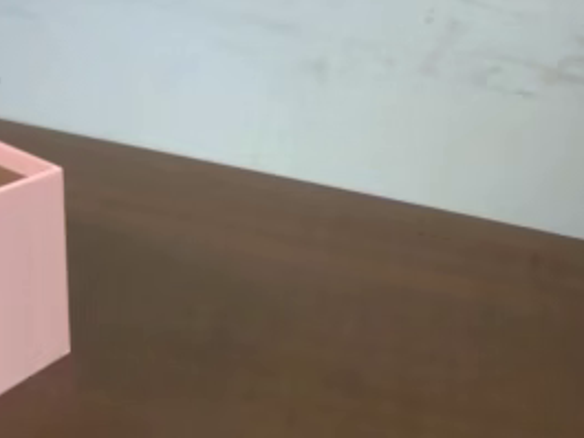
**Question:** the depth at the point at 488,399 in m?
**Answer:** Approximately 0.39 m

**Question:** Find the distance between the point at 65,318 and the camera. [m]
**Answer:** Approximately 0.37 m

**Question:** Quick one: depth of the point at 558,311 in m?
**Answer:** Approximately 0.49 m

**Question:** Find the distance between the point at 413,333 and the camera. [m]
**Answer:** Approximately 0.44 m

